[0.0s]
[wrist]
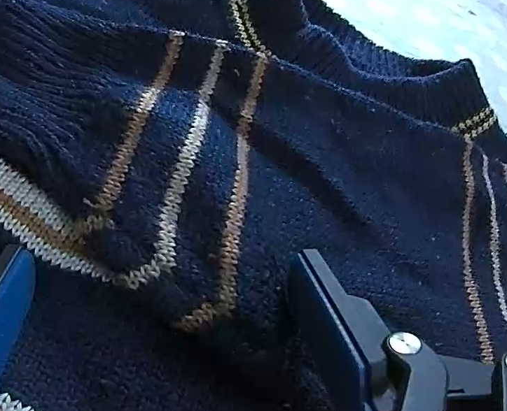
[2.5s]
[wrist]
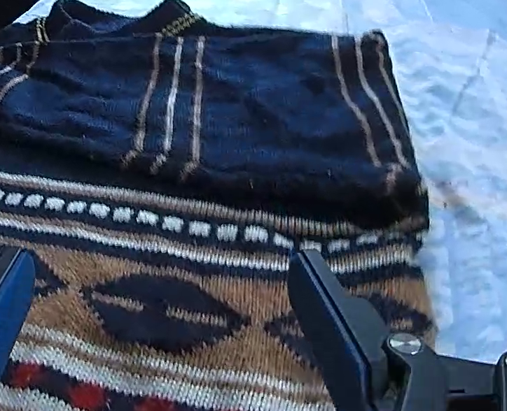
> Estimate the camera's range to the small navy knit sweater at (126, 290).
17.4 centimeters
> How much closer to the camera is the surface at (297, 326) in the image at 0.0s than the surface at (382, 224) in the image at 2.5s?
10.2 centimeters
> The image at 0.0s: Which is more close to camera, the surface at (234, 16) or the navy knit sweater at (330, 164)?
the navy knit sweater at (330, 164)
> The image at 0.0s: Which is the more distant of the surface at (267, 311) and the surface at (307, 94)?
the surface at (307, 94)
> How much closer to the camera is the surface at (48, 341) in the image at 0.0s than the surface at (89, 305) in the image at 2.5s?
7.5 centimeters
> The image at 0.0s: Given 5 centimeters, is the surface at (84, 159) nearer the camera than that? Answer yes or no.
no
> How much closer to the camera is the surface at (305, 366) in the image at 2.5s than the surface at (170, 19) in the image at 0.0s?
2.8 centimeters
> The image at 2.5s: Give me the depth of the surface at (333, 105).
26.9 centimeters
